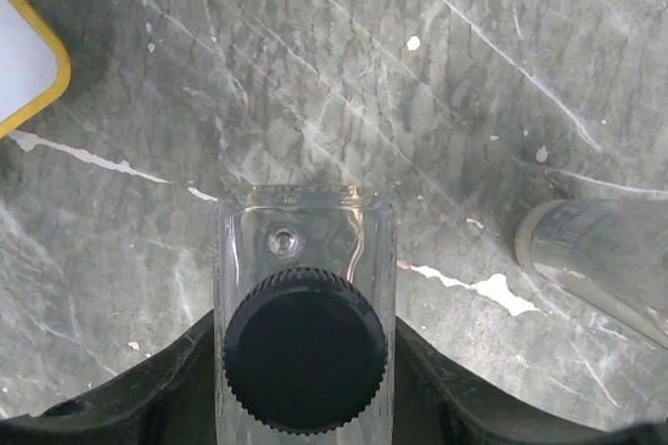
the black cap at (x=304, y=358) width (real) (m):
0.036
